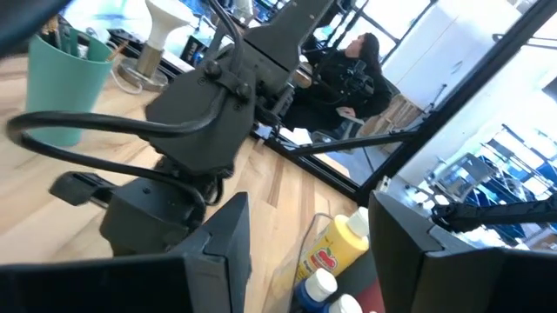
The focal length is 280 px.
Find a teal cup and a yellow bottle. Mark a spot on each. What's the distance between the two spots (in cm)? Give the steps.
Teal cup: at (66, 77), depth ≈ 30.4 cm
Yellow bottle: at (341, 243), depth ≈ 31.2 cm
Difference in the image plane ≈ 35.2 cm
Depth difference = 31.2 - 30.4 = 0.8 cm
Total distance = √(difference in the image plane² + depth difference²) = √(35.2² + 0.8²) = 35.2 cm
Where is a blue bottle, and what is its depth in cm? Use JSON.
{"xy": [314, 289], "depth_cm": 29.4}
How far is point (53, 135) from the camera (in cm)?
34.5
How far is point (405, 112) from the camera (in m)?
4.10
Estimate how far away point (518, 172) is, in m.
4.05
